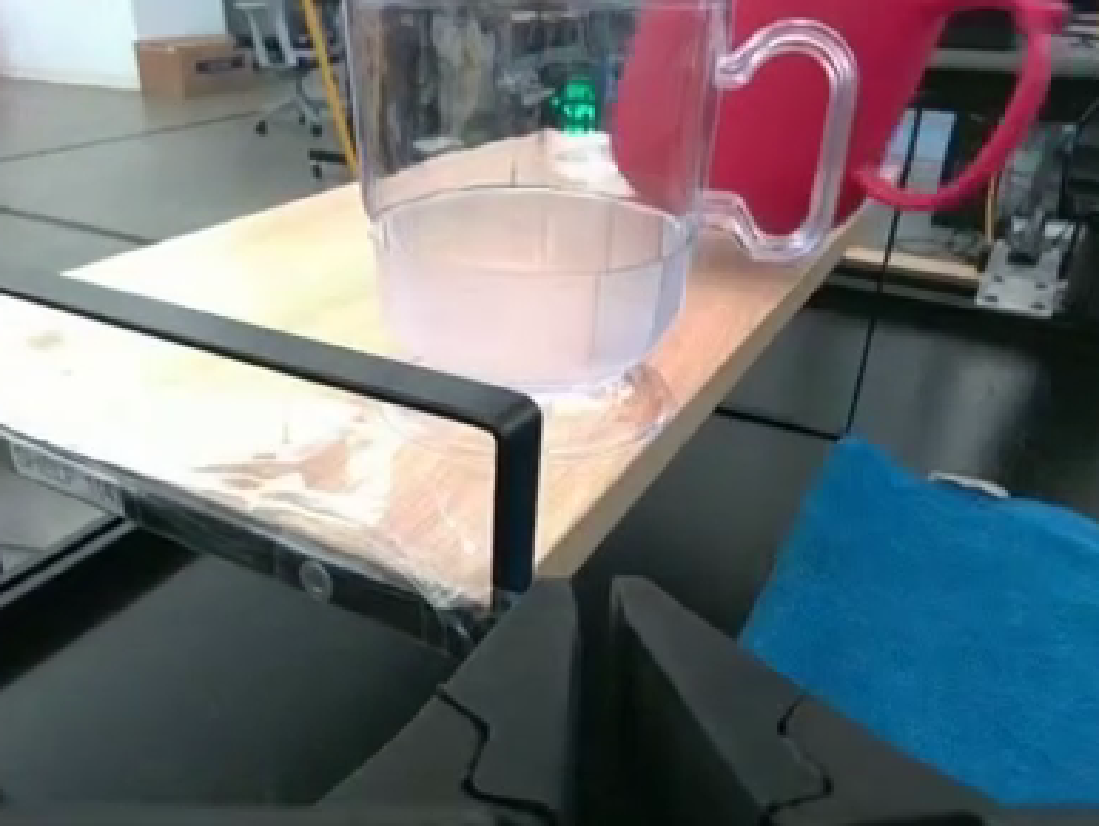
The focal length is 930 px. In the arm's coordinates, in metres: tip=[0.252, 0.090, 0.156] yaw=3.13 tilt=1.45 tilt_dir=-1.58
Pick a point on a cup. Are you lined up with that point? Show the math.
Cup: pixel (533, 252)
Spot straight below the gripper: below the picture
Error right in the picture ≈ -0.007 m
Error up in the picture ≈ 0.074 m
Picture right, in the arm's axes = (cos(yaw), sin(yaw)) = (cos(3.13), sin(3.13)) = (-1.000, 0.012)
Picture up, in the arm's axes = (-sin(yaw), cos(yaw)) = (-0.012, -1.000)
Move = error right × picture right + error up × picture up = -0.007 × (-1.000, 0.012) + 0.074 × (-0.012, -1.000) = (0.006, -0.074) m
Target = tip + move = (0.252, 0.090) + (0.006, -0.074) = (0.258, 0.016) m
Length of the move = √(0.006² + (-0.074)²) = 0.074 m
Lined up (within 0.02 m)? 0.074 ≥ 0.02, so no
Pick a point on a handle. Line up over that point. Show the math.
Handle: pixel (798, 38)
Spot straight below the gripper: below the picture
Error right in the picture ≈ 0.041 m
Error up in the picture ≈ 0.098 m
Picture right, in the arm's axes = (cos(yaw), sin(yaw)) = (cos(3.13), sin(3.13)) = (-1.000, 0.012)
Picture up, in the arm's axes = (-sin(yaw), cos(yaw)) = (-0.012, -1.000)
Move = error right × picture right + error up × picture up = 0.041 × (-1.000, 0.012) + 0.098 × (-0.012, -1.000) = (-0.042, -0.098) m
Target = tip + move = (0.252, 0.090) + (-0.042, -0.098) = (0.210, -0.008) m
Length of the move = √((-0.042)² + (-0.098)²) = 0.107 m
Lined up before the move (within 0.02 m)? 0.107 ≥ 0.02, so no
